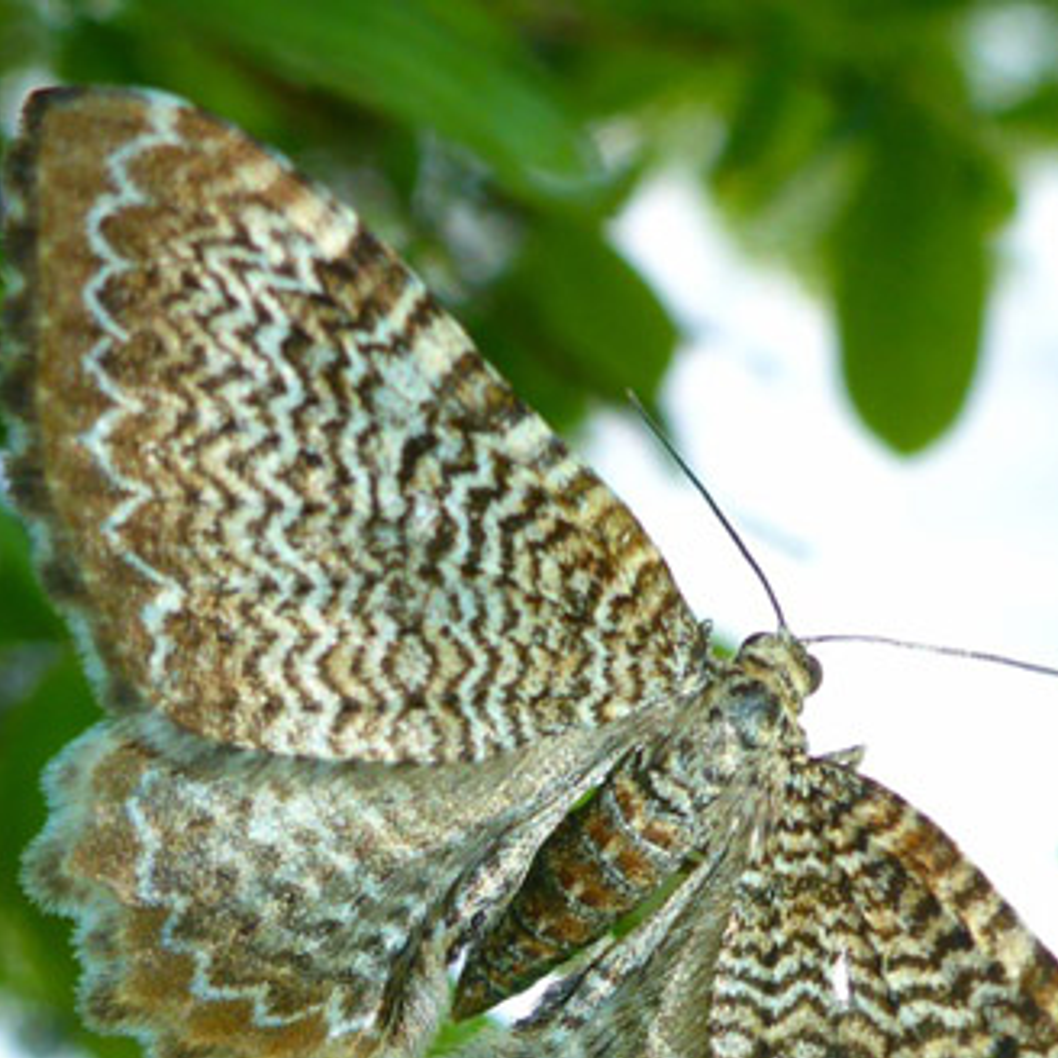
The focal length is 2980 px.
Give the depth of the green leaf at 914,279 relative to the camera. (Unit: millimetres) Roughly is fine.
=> 99
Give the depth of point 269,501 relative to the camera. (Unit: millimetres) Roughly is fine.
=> 72
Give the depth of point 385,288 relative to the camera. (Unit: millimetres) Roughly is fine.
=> 73
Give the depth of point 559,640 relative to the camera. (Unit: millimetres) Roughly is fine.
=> 78
